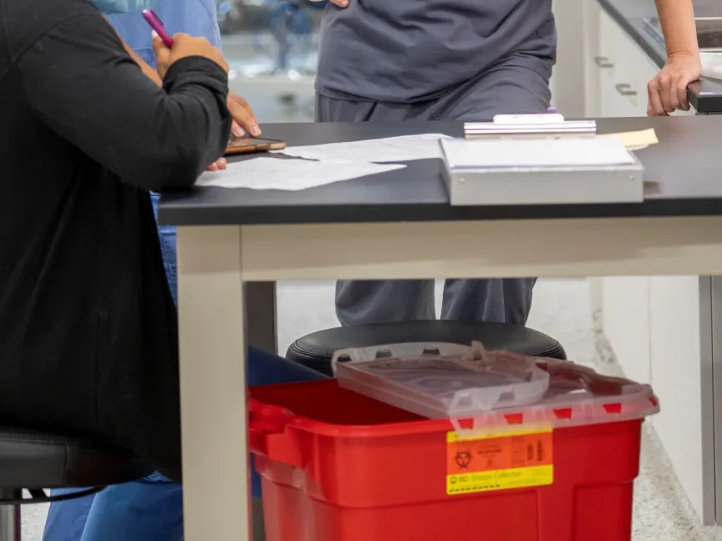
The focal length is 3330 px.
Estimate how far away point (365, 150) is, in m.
3.870
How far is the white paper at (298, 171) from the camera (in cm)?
362.9
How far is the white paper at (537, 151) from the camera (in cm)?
344.8
